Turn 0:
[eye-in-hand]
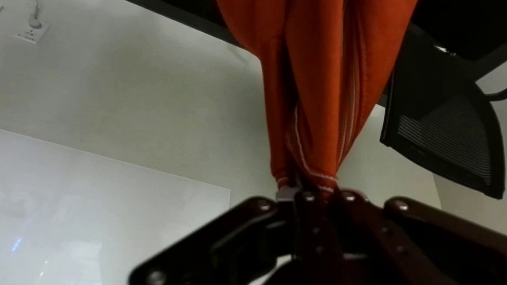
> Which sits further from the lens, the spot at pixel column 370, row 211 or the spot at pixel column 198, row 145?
spot at pixel column 198, row 145
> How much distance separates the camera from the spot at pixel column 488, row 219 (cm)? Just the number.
135.8
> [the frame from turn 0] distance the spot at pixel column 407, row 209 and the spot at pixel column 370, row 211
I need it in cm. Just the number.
1.4
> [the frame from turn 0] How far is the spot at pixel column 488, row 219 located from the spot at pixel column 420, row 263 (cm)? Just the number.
161.4
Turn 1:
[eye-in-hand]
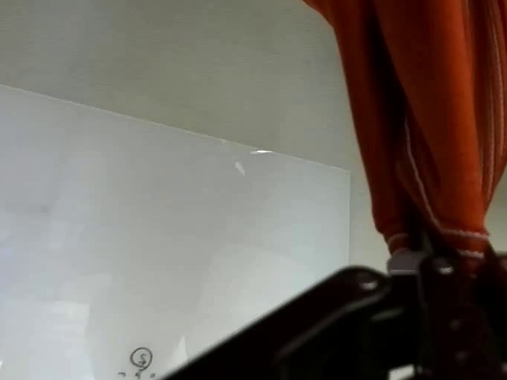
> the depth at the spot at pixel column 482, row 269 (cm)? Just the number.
12.4
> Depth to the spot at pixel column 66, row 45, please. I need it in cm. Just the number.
115.9
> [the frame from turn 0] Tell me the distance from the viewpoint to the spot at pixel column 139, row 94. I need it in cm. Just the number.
117.9
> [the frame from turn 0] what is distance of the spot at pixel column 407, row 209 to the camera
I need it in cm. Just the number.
11.7
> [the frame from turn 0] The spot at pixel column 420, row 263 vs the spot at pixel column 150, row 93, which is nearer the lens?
spot at pixel column 420, row 263
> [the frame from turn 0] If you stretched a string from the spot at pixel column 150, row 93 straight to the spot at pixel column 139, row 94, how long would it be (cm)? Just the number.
4.2
